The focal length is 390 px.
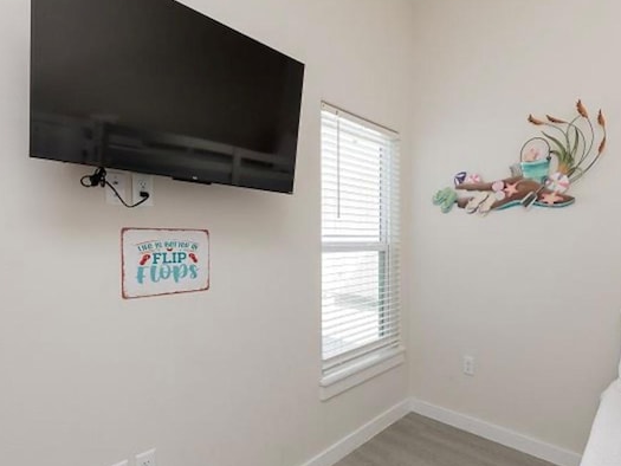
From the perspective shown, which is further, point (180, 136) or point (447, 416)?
point (447, 416)

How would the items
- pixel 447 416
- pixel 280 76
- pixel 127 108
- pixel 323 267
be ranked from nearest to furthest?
pixel 127 108 → pixel 280 76 → pixel 323 267 → pixel 447 416

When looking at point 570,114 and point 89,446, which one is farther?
point 570,114

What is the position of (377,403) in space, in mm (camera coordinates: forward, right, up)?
(2482, 432, -1099)

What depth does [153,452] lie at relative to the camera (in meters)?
1.43

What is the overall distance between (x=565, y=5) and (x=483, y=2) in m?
0.49

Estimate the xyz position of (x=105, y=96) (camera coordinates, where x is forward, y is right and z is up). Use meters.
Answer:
(1.13, -0.60, 0.40)

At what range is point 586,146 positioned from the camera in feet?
6.84

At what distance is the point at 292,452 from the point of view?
1937mm

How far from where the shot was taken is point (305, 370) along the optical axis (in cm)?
201

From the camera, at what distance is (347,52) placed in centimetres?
222

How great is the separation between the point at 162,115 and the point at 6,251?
2.00 ft

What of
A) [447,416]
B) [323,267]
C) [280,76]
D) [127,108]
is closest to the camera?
[127,108]

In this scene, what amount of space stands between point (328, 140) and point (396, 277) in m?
1.11

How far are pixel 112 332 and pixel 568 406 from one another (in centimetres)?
236

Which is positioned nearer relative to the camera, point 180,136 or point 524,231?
point 180,136

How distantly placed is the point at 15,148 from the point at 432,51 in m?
2.53

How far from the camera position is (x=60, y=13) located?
3.41 feet

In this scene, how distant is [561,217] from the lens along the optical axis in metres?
2.16

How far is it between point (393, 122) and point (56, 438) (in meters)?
2.38

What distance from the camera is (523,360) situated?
2313 mm

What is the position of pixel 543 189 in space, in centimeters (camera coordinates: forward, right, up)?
(221, 132, 24)

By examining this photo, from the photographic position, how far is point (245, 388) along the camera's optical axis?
68.3 inches
